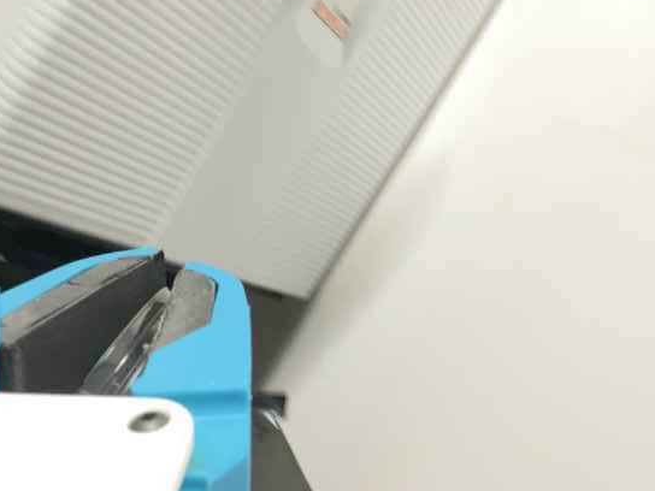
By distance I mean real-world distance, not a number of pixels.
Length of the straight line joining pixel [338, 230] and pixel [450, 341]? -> Close to 16 cm.
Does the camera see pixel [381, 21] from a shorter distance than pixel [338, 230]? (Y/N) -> Y.
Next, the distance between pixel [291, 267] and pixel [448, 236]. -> They're about 15 cm apart.
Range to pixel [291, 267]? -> That's 52 cm.
